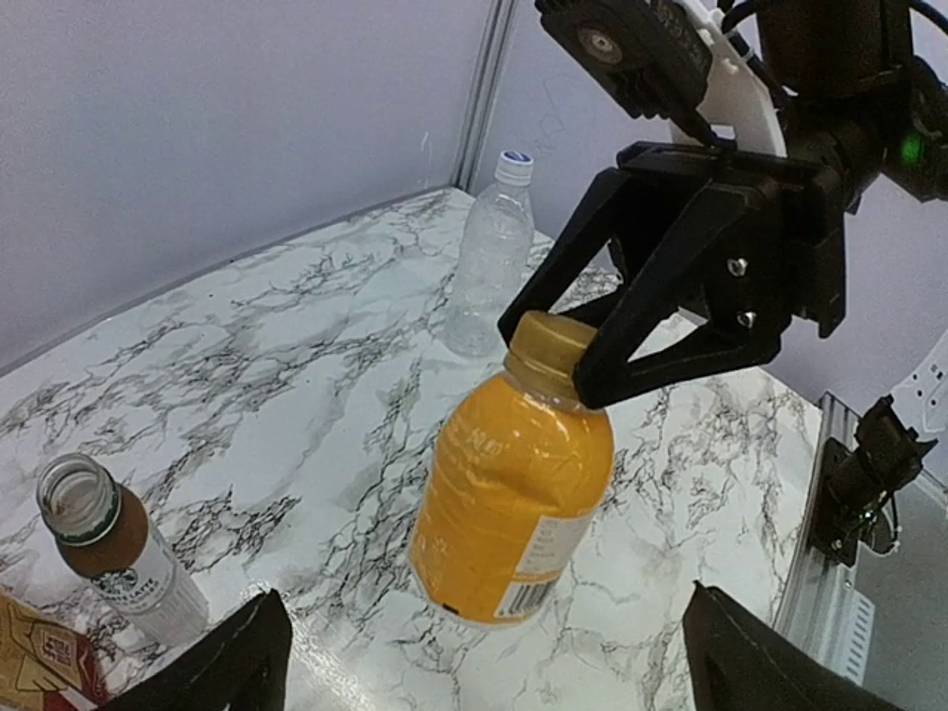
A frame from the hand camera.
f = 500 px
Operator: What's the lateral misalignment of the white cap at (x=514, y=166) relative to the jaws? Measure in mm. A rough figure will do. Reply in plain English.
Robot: That's 24 millimetres to the right.
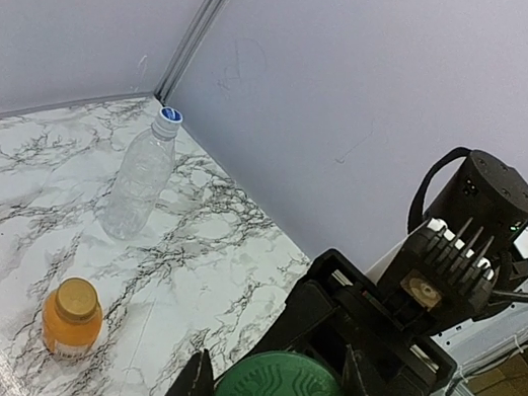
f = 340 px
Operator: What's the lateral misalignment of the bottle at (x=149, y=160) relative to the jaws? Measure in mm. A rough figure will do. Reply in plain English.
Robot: That's 150 millimetres to the left.
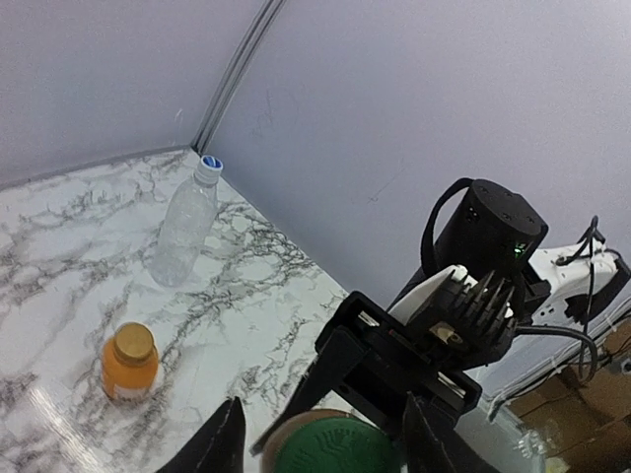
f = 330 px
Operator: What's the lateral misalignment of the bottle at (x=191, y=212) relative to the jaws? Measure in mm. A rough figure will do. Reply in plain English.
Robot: That's 163 millimetres to the left.
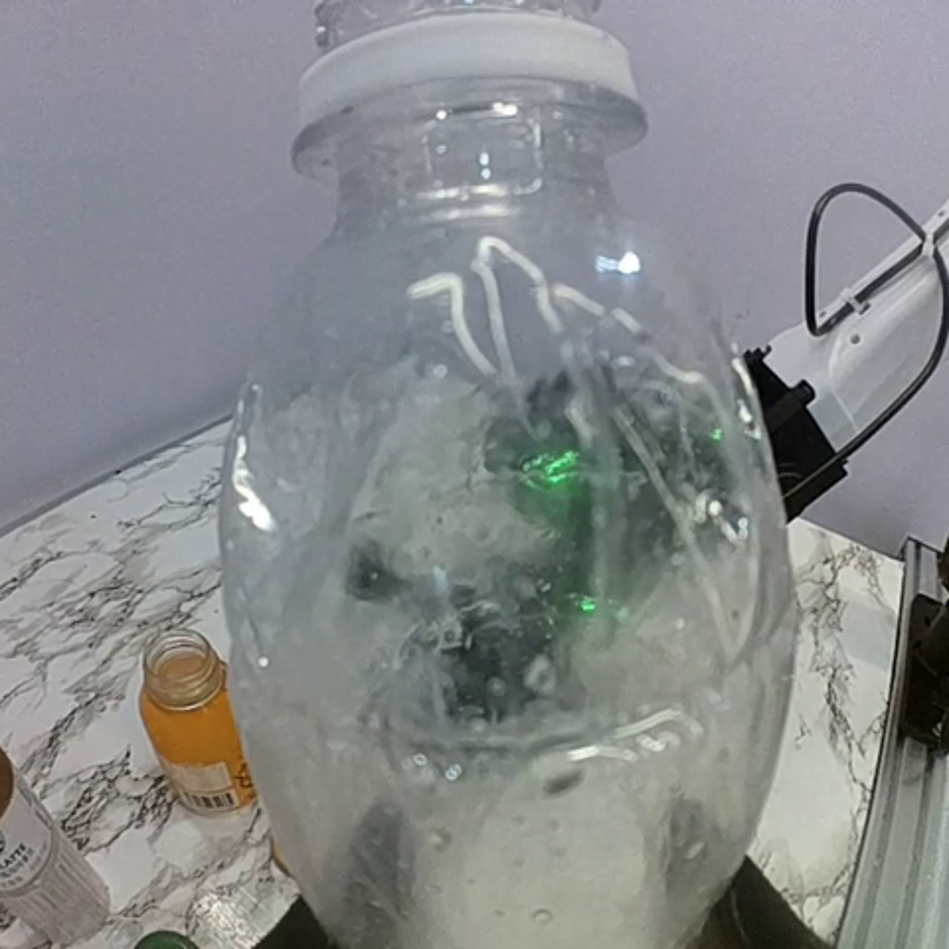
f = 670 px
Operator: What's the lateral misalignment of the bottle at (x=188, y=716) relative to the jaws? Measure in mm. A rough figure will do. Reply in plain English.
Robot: That's 168 millimetres to the left.
